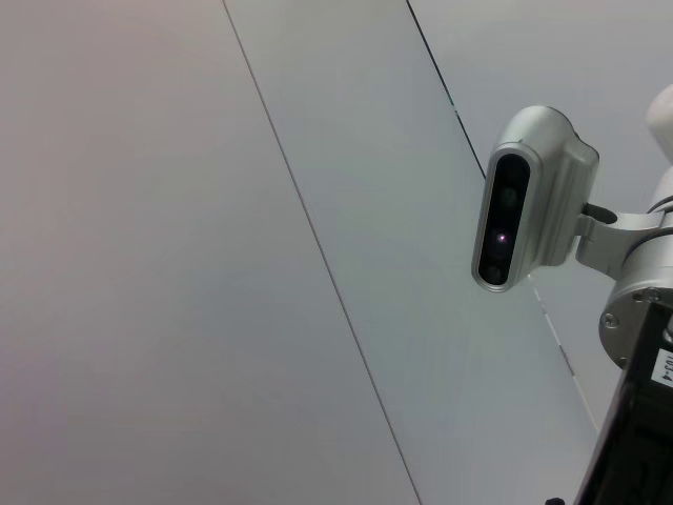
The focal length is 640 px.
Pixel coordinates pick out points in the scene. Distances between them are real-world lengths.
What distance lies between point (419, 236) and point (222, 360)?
32.7 cm

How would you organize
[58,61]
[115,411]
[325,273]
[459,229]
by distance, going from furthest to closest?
1. [459,229]
2. [325,273]
3. [58,61]
4. [115,411]

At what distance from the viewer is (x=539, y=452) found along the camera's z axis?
0.730m

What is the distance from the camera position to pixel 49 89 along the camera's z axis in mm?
452

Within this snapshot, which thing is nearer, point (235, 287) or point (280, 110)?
point (235, 287)

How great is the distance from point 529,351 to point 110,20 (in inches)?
23.59

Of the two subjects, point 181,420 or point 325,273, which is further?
point 325,273

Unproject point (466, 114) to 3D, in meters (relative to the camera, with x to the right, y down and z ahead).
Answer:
(0.192, -0.198, 0.902)

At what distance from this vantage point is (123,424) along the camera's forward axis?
1.305ft

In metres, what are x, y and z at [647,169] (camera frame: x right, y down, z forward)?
(0.387, -0.104, 0.789)

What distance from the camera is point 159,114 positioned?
514 millimetres

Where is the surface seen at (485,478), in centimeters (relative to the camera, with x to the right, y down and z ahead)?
(15.4, 22.1, 63.9)

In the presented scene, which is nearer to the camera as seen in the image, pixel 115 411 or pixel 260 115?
pixel 115 411

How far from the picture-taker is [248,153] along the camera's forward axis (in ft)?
1.875

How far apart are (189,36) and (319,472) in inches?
15.30

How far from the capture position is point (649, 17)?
2.465ft

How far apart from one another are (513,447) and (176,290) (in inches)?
16.89

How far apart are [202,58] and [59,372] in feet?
1.035

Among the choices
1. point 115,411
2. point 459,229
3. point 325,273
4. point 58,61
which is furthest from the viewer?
point 459,229

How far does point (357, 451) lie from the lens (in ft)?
1.730

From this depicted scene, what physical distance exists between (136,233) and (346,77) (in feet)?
1.231

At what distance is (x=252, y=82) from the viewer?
61.5 cm

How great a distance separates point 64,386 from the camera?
38.2cm
